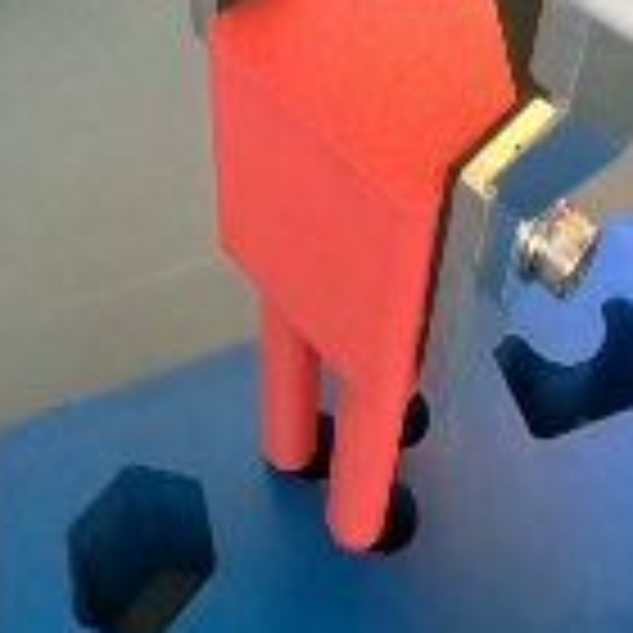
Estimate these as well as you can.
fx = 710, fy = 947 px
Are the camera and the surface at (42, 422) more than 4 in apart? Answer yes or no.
Yes
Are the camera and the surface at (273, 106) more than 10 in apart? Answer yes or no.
No
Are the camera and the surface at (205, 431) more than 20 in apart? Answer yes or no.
No
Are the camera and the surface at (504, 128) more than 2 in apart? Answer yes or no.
Yes
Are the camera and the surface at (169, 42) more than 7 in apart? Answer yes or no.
Yes
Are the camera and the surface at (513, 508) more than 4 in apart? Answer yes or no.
Yes
